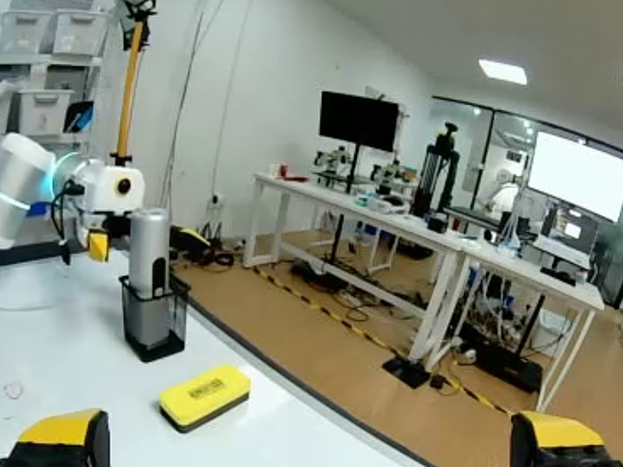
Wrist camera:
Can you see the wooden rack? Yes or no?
no
